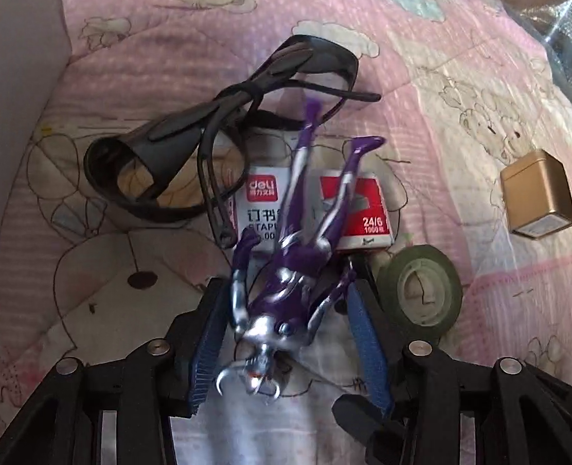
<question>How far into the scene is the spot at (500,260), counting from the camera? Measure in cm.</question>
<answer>17.9</answer>
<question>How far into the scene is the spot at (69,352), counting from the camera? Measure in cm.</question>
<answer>9.7</answer>
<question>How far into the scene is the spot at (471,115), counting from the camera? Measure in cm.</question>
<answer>22.2</answer>
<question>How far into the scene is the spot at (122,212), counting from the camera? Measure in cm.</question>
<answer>12.1</answer>
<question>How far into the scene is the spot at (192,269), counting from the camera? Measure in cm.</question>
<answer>12.3</answer>
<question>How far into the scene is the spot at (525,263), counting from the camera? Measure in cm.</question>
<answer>18.9</answer>
